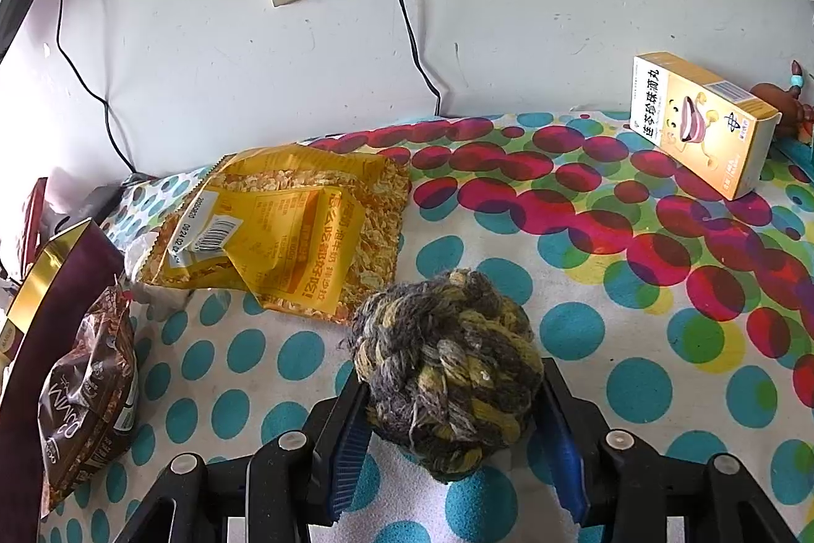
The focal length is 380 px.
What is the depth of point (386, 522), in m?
0.103
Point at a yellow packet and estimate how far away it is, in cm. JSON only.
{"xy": [295, 225], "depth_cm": 16.0}
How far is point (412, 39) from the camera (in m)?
0.220
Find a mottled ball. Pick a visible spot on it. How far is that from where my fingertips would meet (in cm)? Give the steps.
Where the fingertips would meet: at (457, 375), depth ≈ 12.9 cm
Mottled ball: at (446, 356), depth ≈ 8.6 cm
Ahead = object depth - fingertip depth = 8.6 - 12.9 = -4.3 cm
Right of the fingertips ≈ -0.3 cm
Down from the fingertips ≈ -1.7 cm
Straight-line distance = √(ahead² + right² + down²) = √((-4.3)² + (-0.3)² + (-1.7)²) = 4.6 cm
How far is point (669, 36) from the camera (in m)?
0.184
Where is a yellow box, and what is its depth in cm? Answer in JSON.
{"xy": [697, 116], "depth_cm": 15.6}
